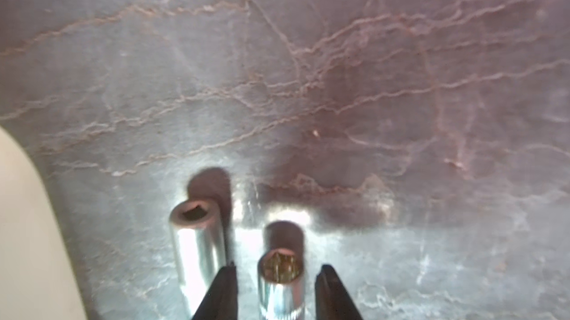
the socket at (283, 311) distance from fingertips:
1.2 centimeters
